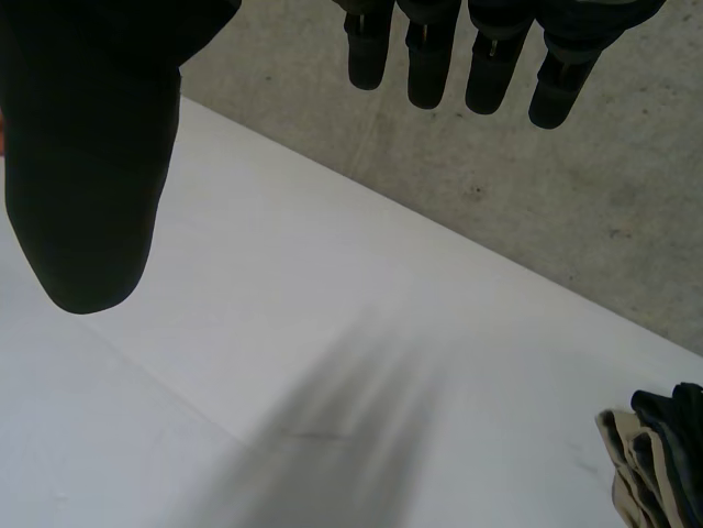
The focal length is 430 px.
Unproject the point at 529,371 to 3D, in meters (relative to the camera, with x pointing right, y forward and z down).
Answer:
(0.177, 0.418, 0.107)

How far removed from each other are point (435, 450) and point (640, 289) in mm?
502

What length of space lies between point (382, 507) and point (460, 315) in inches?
10.24

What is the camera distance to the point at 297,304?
37.9 cm

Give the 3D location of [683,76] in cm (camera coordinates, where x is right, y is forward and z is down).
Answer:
(41.7, 53.2, -22.8)

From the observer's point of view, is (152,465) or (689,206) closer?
(152,465)

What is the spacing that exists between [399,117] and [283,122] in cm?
22.0

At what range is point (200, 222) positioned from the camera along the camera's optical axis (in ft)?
1.47

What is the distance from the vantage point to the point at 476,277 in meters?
0.57

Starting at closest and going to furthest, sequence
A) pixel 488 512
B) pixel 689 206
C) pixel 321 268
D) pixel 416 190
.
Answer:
pixel 488 512 < pixel 321 268 < pixel 689 206 < pixel 416 190

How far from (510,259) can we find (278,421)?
529 mm

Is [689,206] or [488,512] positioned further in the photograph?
[689,206]

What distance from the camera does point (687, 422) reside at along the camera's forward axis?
31.7 cm

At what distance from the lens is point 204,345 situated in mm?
301

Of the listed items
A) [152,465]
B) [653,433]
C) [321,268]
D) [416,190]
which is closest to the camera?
[152,465]

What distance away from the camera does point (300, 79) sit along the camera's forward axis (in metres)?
0.75

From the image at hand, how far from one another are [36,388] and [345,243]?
13.65 inches

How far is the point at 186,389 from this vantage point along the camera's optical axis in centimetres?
26.4

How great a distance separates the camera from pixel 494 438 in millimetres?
320

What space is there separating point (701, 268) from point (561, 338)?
0.26 meters

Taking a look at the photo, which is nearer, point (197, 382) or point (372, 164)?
point (197, 382)

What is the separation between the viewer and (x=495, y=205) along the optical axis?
675 millimetres

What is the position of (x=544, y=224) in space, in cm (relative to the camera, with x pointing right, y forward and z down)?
(29.8, 65.3, -5.4)
